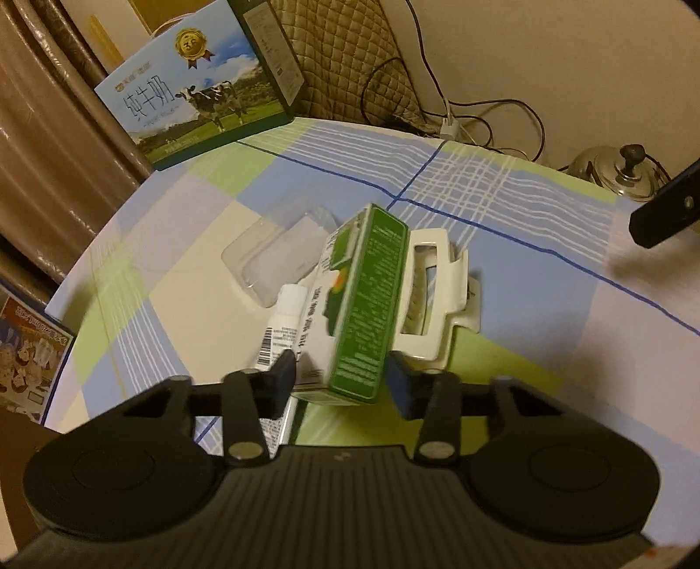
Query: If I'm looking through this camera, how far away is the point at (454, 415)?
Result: 7.3 cm.
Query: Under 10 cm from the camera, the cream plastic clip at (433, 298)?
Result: No.
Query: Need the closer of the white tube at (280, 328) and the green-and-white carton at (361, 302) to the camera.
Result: The green-and-white carton.
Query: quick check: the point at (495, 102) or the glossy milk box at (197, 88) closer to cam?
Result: The glossy milk box at (197, 88).
